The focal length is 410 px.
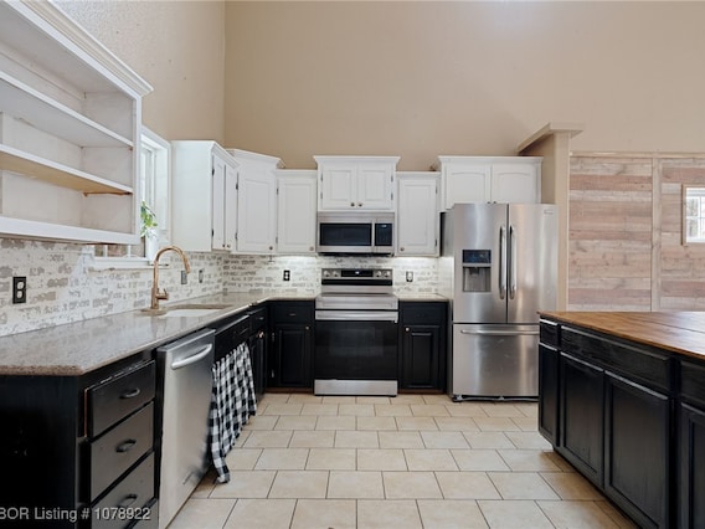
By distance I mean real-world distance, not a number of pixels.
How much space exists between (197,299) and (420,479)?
2.37m

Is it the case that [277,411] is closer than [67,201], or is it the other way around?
[67,201]

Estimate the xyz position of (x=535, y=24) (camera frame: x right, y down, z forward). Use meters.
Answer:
(2.09, -2.73, 4.64)

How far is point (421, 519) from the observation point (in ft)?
6.63

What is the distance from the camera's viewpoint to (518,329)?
12.4 ft

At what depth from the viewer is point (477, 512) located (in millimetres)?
2086

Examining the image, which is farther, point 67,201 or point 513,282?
point 513,282

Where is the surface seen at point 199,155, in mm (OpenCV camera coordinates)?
(-1197, -849, 3205)

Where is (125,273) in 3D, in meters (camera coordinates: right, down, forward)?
(-1.46, 0.06, 2.64)

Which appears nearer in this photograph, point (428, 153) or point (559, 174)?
point (559, 174)

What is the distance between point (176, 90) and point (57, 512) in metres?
3.15

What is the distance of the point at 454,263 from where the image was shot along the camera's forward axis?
3797 millimetres

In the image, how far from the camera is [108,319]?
229cm

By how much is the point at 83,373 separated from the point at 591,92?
5.41 m

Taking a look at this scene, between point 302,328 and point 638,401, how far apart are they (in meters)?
2.79

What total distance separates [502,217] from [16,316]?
351 cm

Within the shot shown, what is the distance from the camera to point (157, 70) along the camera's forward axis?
121 inches

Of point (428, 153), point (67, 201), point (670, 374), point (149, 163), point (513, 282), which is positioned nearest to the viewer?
point (670, 374)

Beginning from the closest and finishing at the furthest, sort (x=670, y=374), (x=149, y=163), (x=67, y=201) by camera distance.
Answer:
(x=670, y=374), (x=67, y=201), (x=149, y=163)

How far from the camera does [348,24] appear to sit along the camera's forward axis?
15.3ft

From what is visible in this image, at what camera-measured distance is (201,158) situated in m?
3.21

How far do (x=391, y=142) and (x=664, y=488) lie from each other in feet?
12.7

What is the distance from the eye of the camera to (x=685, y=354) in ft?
5.13
